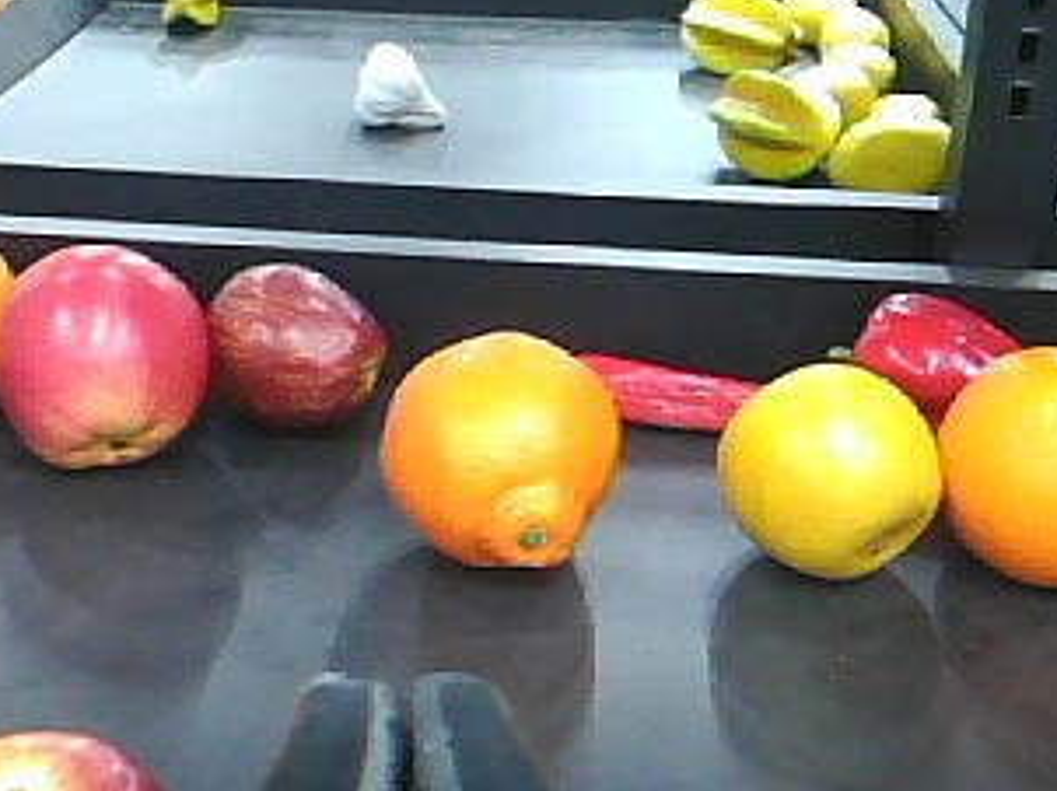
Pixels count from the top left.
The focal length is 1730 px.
How far away from the viewer does the orange fruit @ column 502, row 432 sit, in cm? Tell me briefly. -> 65.1cm from the camera.
Measured side to side, is the orange fruit @ column 502, row 432 larger than 12cm? -> no
